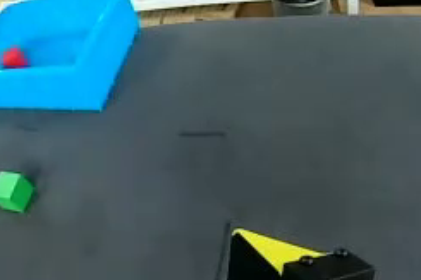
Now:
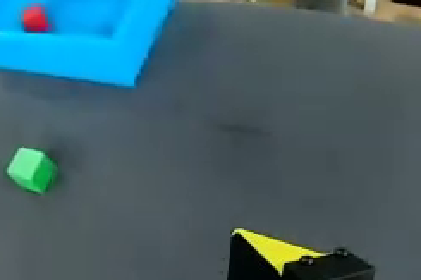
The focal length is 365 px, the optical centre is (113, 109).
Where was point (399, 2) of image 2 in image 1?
[382, 5]
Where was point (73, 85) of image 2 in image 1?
[49, 114]
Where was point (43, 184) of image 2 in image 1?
[23, 204]
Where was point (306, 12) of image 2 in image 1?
[265, 19]
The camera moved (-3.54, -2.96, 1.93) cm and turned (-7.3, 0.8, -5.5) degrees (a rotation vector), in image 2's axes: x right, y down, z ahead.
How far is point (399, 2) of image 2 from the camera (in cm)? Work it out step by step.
In image 1: (382, 5)
Lens distortion: too large to triangulate
Depth ≈ 120.4 cm
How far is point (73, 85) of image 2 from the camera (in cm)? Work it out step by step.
In image 1: (49, 114)
Lens distortion: small
Corrected for the turn = (49, 114) rotated by (7.3, -0.8, 5.5) degrees = (45, 61)
Parallax in x = 45 - 73 = -28 px
Pixels from centre = 45 - 113 = -68 px
Depth = (focal length * move right - pixels from centre * move ahead) / parallax = (365 * (-3.54) - (-68) * 1.93) / (-28) = (-1292.1 - (-131.24)) / (-28) = -1160.86 / (-28) = 41.5 cm
